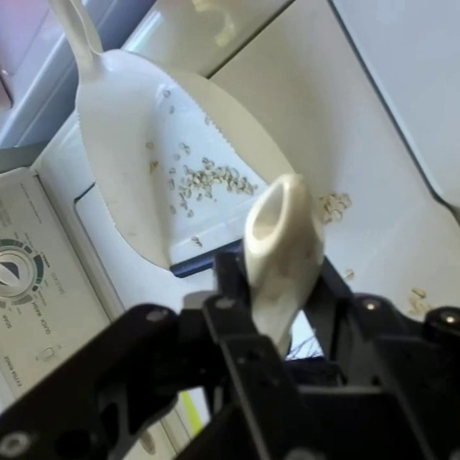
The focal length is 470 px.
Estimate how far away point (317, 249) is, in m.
0.149
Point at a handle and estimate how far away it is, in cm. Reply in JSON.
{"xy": [282, 255], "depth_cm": 14.7}
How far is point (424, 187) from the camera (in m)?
0.318
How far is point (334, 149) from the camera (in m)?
0.355
